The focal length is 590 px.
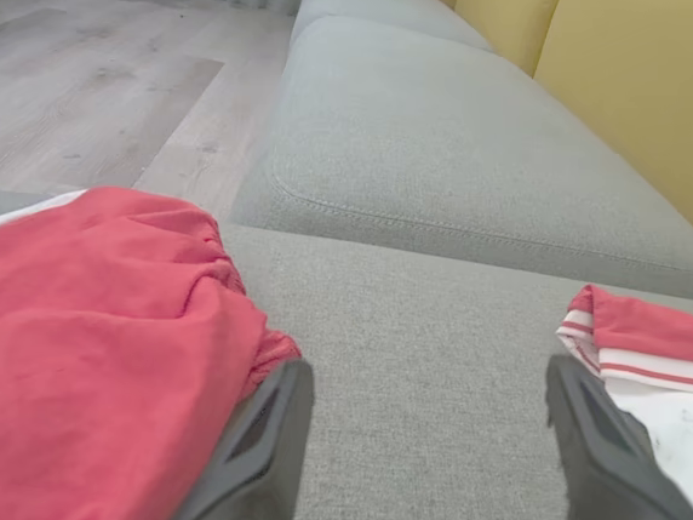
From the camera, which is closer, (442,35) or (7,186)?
(7,186)

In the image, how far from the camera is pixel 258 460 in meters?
0.080

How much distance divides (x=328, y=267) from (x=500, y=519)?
210 mm

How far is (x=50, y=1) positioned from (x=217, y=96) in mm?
1169

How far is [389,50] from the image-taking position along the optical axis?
114.4cm

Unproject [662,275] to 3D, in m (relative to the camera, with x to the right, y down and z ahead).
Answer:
(0.344, 0.015, 0.611)

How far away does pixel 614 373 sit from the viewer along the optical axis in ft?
0.965

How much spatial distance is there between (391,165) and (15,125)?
1156 mm

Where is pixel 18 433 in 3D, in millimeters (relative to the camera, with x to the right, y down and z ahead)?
(-106, 57, 200)

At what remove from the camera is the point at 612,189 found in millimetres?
703

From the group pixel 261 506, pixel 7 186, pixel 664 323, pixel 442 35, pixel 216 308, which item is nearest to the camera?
pixel 261 506

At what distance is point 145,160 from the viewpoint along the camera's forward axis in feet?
4.669

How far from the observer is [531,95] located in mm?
1108

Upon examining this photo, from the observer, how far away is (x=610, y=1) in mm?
1188

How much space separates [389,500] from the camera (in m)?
0.222

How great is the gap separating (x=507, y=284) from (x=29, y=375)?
30.0 cm

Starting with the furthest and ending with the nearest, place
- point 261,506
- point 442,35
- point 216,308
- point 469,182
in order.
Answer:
1. point 442,35
2. point 469,182
3. point 216,308
4. point 261,506

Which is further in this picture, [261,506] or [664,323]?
[664,323]

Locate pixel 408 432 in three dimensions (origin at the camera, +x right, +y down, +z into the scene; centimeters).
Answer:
(2.7, 7.6, 25.5)

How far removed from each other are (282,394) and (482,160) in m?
0.627

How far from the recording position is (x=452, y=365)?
30.2 cm

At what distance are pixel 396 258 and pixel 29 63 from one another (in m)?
1.796

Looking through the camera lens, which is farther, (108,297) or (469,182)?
(469,182)
